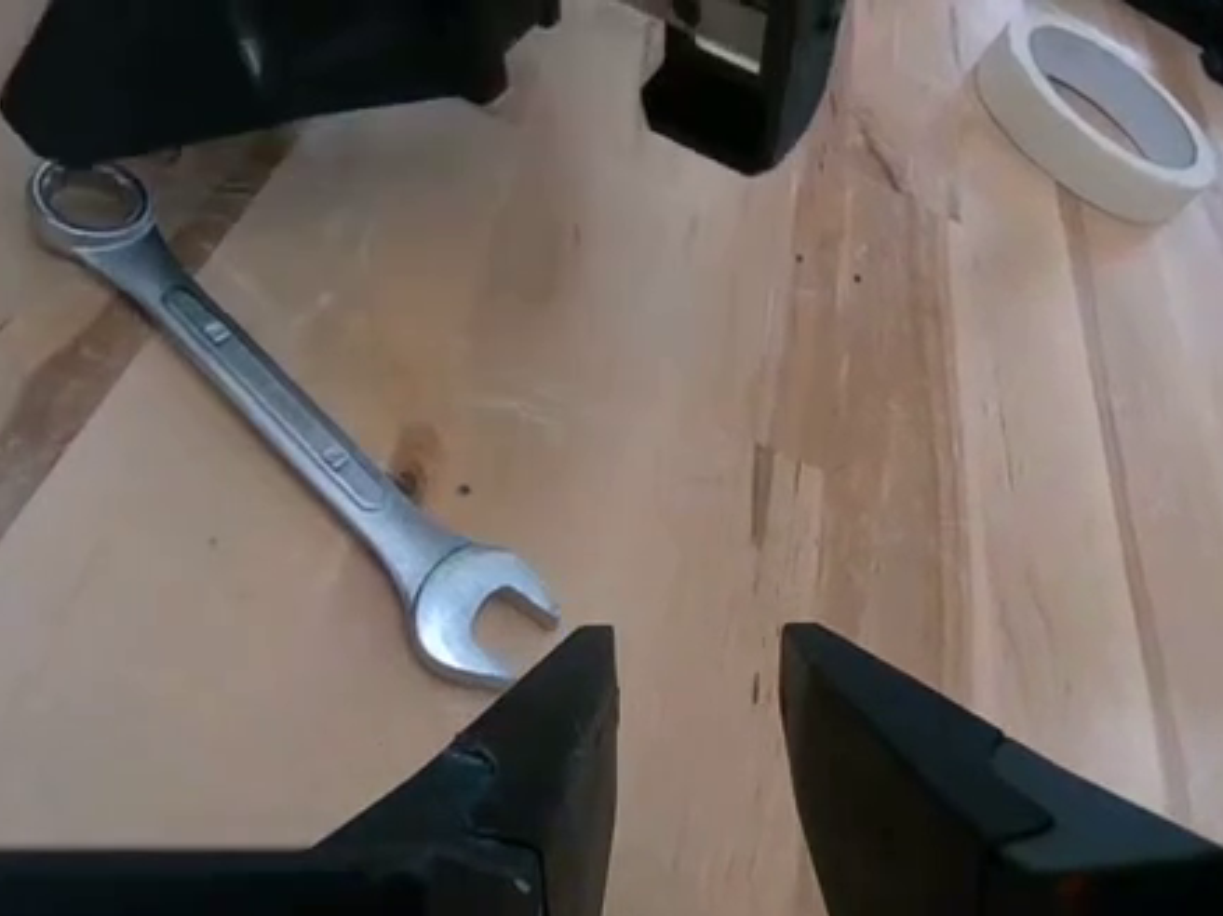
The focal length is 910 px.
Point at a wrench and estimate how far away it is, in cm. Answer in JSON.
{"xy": [283, 437], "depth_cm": 15.5}
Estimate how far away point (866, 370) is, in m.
0.23
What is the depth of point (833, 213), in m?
0.26
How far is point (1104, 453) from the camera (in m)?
0.25
